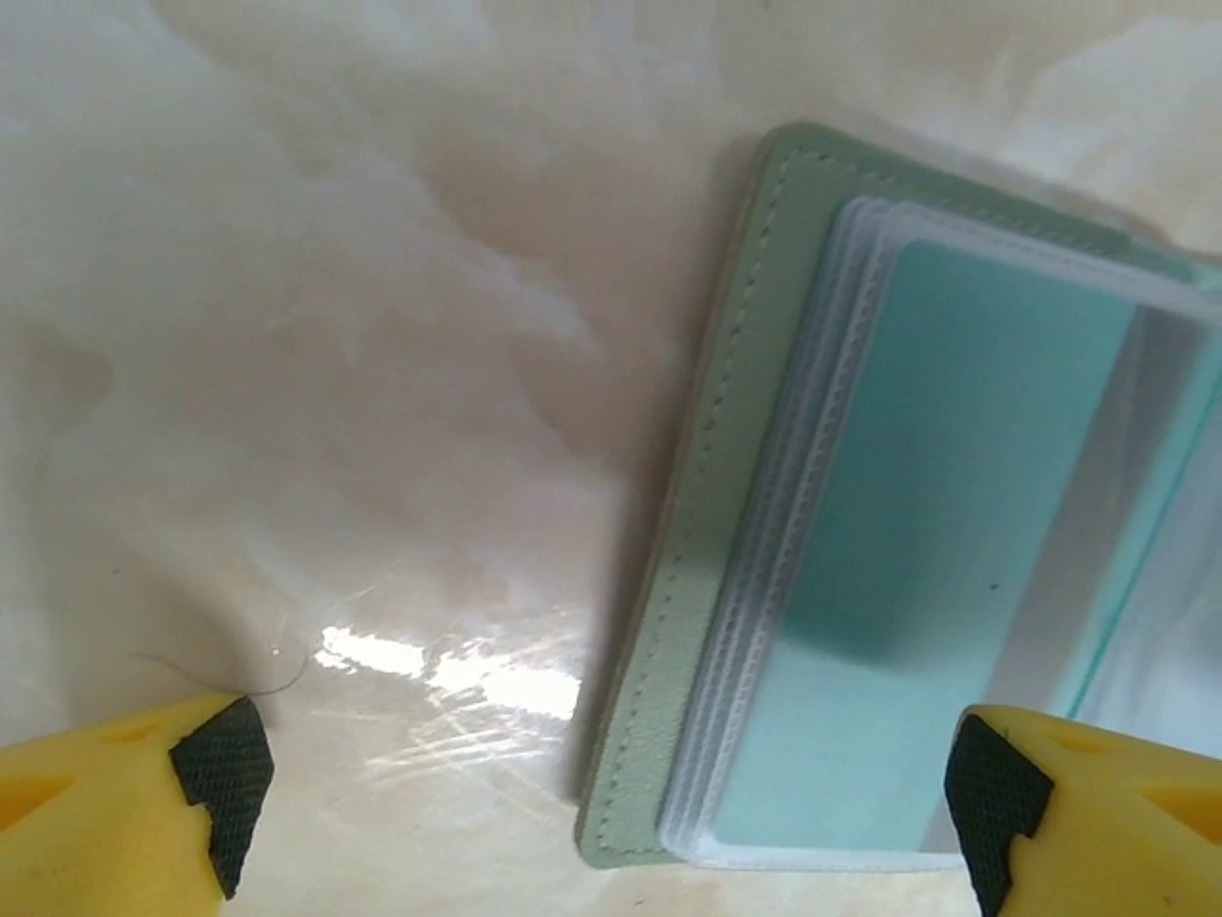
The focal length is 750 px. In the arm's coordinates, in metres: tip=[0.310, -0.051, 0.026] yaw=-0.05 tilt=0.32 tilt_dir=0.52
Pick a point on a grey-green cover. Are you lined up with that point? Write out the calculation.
Grey-green cover: pixel (699, 497)
Spot straight below the gripper: (575, 672)
Offset right in the image: about 0.017 m
Offset up in the image: about 0.027 m
Image right, in the arm's axes = (cos(yaw), sin(yaw)) = (cos(-0.05), sin(-0.05)) = (0.999, -0.050)
Image up, in the arm's axes = (-sin(yaw), cos(yaw)) = (0.050, 0.999)
Move = offset right * image right + offset up * image up = 0.017 * (0.999, -0.050) + 0.027 * (0.050, 0.999) = (0.018, 0.026) m
New position = tip + move = (0.310, -0.051) + (0.018, 0.026) = (0.328, -0.025) m
Distance to move = sqrt(0.018^2 + 0.026^2) = 0.032 m
Lined up (within 0.02 m)? 0.032 >= 0.02, so no
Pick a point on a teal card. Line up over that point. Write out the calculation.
Teal card: pixel (955, 478)
Spot straight below the gripper: (575, 672)
Offset right in the image: about 0.051 m
Offset up in the image: about 0.029 m
Image right, in the arm's axes = (cos(yaw), sin(yaw)) = (cos(-0.05), sin(-0.05)) = (0.999, -0.050)
Image up, in the arm's axes = (-sin(yaw), cos(yaw)) = (0.050, 0.999)
Move = offset right * image right + offset up * image up = 0.051 * (0.999, -0.050) + 0.029 * (0.050, 0.999) = (0.052, 0.026) m
New position = tip + move = (0.310, -0.051) + (0.052, 0.026) = (0.362, -0.025) m
Distance to move = sqrt(0.052^2 + 0.026^2) = 0.058 m
Lined up before the move (within 0.02 m)? 0.058 >= 0.02, so no
